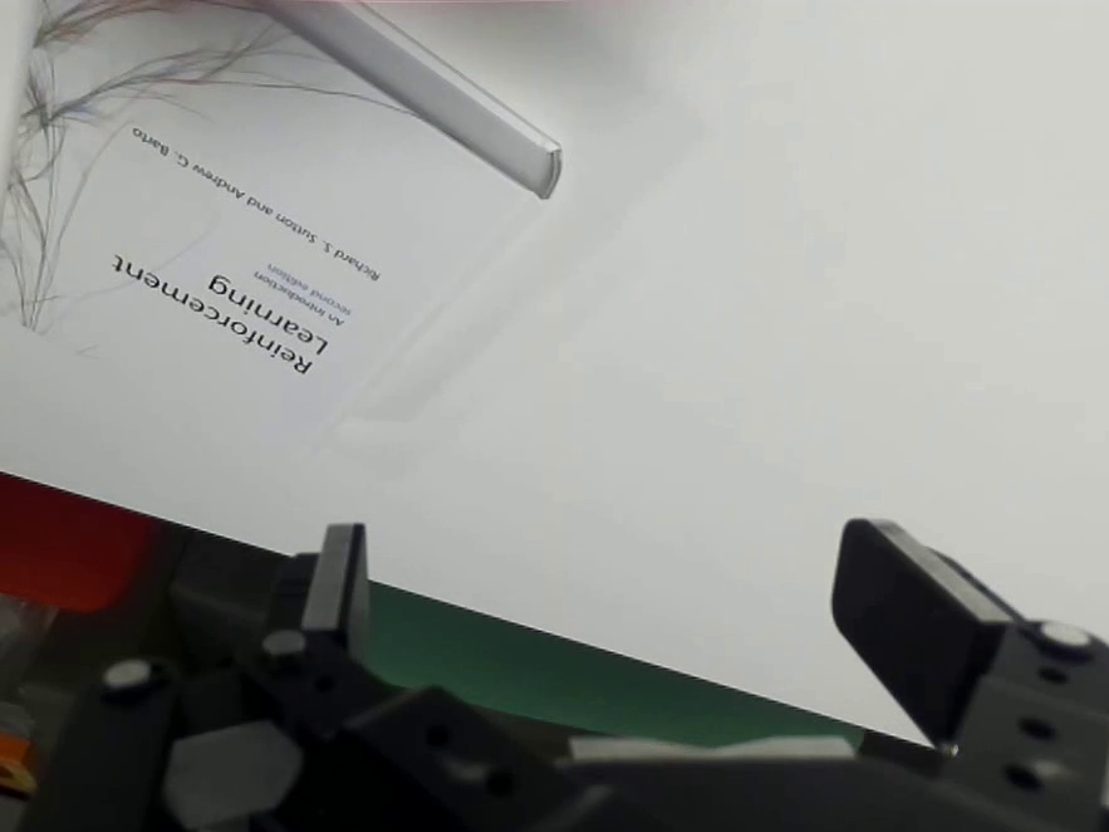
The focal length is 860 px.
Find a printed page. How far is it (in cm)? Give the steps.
Position in the image: (249, 224)
Edge pixels: (25, 93), (401, 346)
Size in the image = sqrt((401 - 25)^2 + (346 - 93)^2) = 453 px
True size: about 18.4 cm
Distance = focal length * true size / size in the image = 860 * 18.4 / 453 = 34.9 cm
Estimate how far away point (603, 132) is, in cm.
32.3
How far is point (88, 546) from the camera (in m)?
0.79
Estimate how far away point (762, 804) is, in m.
0.08
